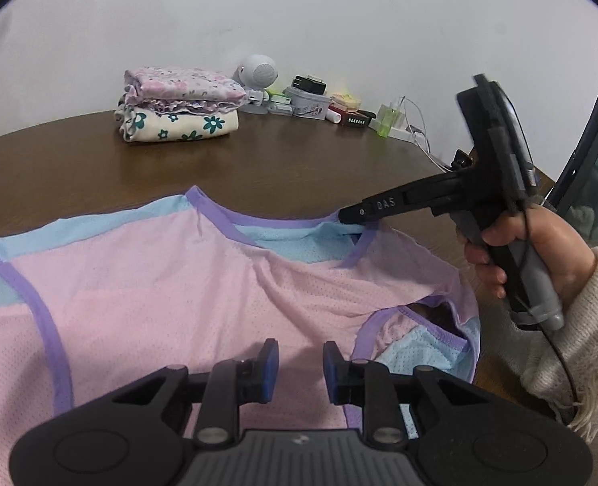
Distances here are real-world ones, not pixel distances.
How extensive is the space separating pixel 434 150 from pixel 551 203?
27.97 inches

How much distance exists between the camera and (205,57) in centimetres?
51.5

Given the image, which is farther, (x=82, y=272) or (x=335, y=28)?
(x=335, y=28)

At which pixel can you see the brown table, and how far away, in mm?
[282,160], 413 mm

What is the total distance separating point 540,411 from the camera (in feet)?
0.588

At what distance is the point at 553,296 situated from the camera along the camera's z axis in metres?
0.162

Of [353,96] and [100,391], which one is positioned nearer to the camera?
[100,391]

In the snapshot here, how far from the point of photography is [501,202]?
16.8cm

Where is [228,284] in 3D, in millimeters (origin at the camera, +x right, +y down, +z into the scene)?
(-48, 27, 196)

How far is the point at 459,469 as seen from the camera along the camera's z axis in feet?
0.130

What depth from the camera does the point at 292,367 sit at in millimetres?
162

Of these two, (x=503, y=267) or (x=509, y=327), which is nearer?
(x=503, y=267)

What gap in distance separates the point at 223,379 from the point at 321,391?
90mm

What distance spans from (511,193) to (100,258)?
272 mm

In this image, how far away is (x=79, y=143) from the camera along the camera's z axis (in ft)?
1.045

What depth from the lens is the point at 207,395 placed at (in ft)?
0.243

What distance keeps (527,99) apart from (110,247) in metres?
1.698

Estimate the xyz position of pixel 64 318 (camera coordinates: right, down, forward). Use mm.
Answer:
(-141, 40, 134)

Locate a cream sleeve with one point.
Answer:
(580, 335)
